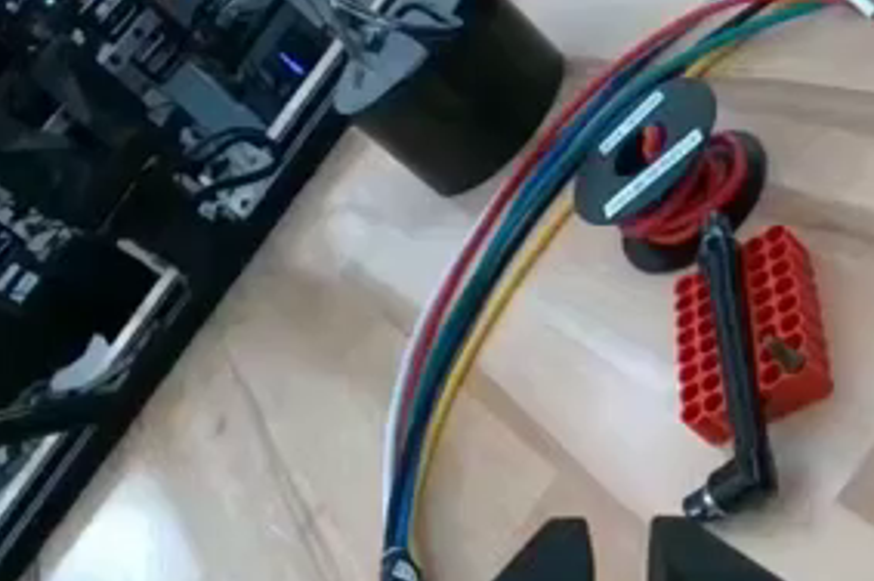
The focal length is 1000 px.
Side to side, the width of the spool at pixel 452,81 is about 8.5 cm.
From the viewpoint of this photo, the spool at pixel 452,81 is 49.3 cm away.
